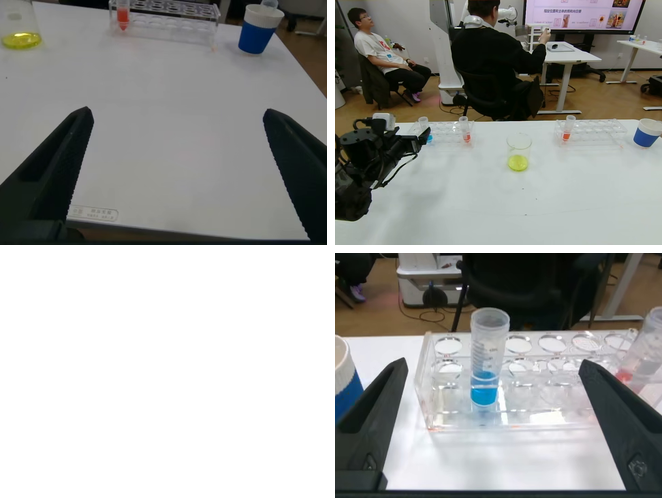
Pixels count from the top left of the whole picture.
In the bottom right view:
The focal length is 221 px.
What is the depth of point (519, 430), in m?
0.235
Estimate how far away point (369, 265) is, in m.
1.679
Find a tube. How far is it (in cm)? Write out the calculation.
Location: (486, 361)
Edge pixels: (470, 359), (503, 359)
Size in pixels = 503 - 470 = 33 px
Physical size ≈ 2.7 cm
Depth = focal length * physical size / size in pixels = 221 * 2.7 / 33 = 18.1 cm
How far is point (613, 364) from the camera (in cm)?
22.1
